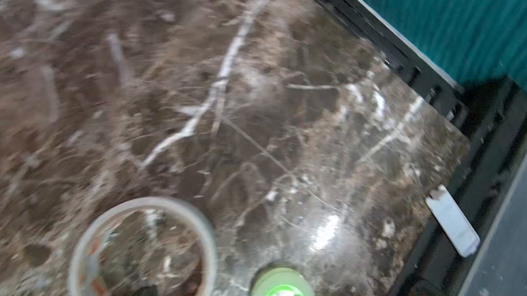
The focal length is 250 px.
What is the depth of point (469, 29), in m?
0.246
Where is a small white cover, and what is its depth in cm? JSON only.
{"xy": [453, 226], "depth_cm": 23.2}
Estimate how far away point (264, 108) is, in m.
0.217
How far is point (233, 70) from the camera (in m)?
0.216
